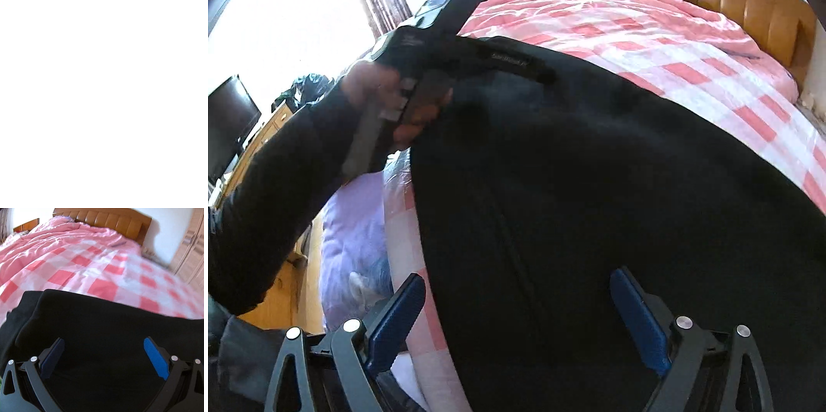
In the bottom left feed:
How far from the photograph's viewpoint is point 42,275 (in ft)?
0.67

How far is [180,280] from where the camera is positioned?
0.37m

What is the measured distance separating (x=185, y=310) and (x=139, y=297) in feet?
0.63

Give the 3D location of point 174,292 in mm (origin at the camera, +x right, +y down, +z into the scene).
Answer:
(262, -64, 277)

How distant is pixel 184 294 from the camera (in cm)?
29.9

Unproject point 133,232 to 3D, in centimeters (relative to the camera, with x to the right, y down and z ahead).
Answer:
(45.5, -114.5, 103.8)

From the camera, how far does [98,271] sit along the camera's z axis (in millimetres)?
258

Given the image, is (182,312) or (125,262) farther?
(125,262)

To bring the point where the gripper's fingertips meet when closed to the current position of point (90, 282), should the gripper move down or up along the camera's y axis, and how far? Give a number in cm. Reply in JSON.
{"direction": "up", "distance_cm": 10.1}

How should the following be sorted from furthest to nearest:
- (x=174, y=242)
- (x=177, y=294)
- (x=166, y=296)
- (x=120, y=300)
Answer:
(x=174, y=242)
(x=177, y=294)
(x=166, y=296)
(x=120, y=300)

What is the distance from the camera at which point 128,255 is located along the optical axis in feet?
1.22

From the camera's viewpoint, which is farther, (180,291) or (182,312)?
(180,291)

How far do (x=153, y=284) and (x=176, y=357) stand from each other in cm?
26.2

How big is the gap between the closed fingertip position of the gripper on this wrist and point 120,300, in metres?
0.10

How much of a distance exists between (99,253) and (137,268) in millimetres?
162

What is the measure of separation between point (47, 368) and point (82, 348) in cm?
6.1

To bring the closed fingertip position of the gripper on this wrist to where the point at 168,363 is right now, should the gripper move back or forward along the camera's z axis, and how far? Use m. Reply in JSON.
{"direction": "back", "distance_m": 0.074}

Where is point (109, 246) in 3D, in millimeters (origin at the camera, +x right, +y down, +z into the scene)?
(61, -539, 690)

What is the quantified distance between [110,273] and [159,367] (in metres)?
0.25

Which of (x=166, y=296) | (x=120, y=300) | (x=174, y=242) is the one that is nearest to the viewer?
(x=120, y=300)

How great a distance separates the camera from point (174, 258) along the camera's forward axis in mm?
1133

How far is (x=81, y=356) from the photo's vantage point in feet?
0.38

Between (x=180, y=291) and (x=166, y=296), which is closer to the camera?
(x=166, y=296)

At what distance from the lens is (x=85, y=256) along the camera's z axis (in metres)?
0.31

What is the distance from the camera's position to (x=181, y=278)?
914mm

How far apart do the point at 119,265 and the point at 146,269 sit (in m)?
0.12

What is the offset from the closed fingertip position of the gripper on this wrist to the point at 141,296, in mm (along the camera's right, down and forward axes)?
(92, -68, 90)
